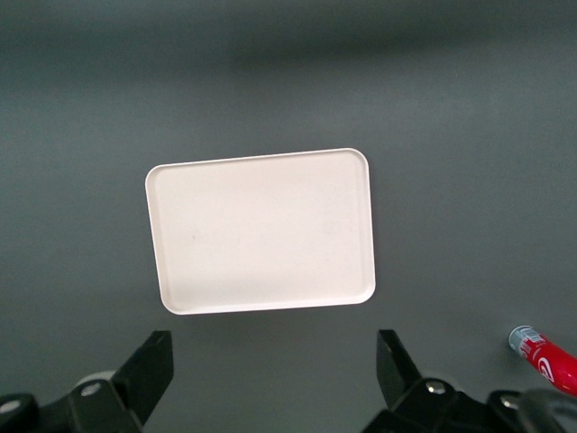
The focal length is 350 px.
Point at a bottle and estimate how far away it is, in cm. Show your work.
Pixel: (546, 354)
Edge pixels: (538, 371), (557, 345)
Apparent size = sqrt((557 - 538)^2 + (371 - 345)^2) = 32 px
True size: about 5.0 cm
Distance = focal length * true size / apparent size = 350 * 5.0 / 32 = 54.7 cm
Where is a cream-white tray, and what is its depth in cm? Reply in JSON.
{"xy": [262, 230], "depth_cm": 60.3}
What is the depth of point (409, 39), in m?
0.56
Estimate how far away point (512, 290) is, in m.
0.60
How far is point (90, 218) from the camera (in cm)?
61.3
